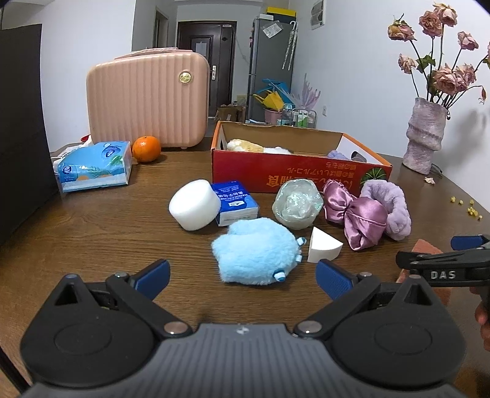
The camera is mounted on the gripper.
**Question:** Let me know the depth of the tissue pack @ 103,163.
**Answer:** 33.3 cm.

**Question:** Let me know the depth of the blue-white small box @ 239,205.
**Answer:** 28.8 cm.

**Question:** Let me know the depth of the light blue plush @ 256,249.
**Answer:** 20.8 cm.

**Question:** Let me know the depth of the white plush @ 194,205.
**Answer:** 25.9 cm.

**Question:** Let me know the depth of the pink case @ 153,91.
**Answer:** 43.8 cm.

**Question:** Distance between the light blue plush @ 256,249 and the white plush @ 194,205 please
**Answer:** 9.3 cm.

